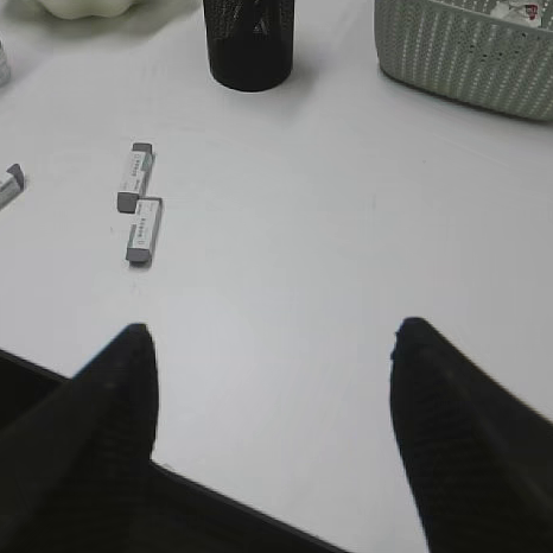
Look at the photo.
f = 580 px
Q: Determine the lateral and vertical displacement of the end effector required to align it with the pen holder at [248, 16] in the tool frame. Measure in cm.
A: 1.5cm to the left and 4.8cm up
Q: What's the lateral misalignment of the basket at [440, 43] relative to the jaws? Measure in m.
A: 0.136m to the right
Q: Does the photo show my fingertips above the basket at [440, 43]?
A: No
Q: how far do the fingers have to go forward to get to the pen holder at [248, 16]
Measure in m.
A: About 0.392m
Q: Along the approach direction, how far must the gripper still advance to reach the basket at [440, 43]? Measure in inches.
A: About 15.1in
